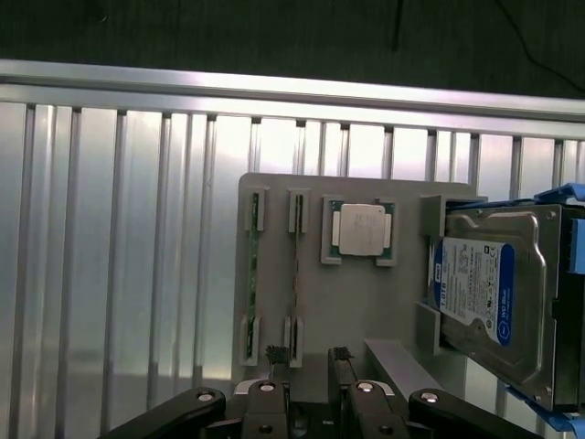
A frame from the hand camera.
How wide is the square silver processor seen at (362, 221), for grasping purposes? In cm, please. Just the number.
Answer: 4
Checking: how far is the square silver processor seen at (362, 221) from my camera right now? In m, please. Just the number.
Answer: 0.30
